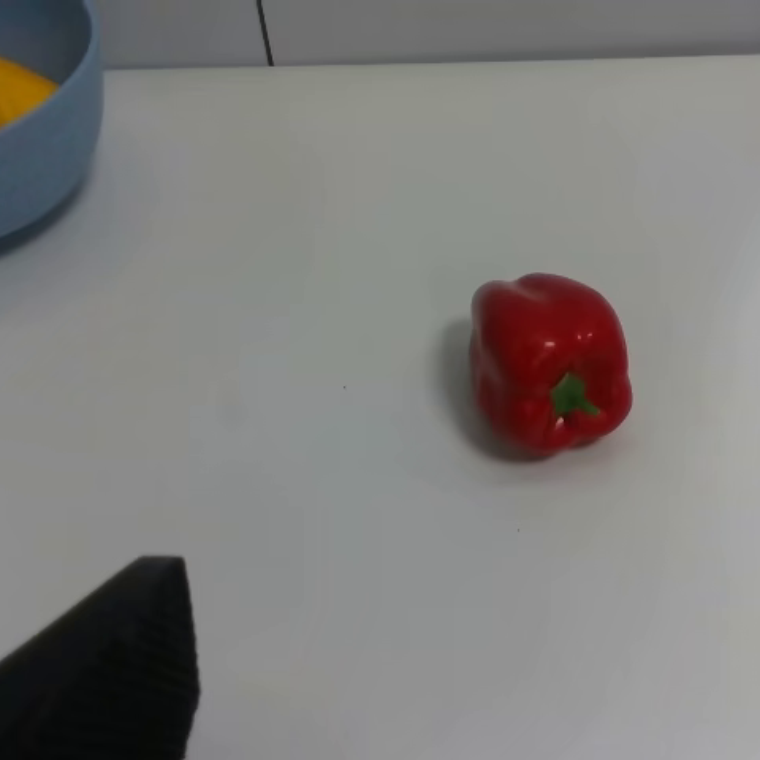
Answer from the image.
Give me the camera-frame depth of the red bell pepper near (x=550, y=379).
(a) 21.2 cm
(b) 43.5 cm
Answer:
(b)
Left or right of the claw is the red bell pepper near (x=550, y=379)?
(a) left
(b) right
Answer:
(b)
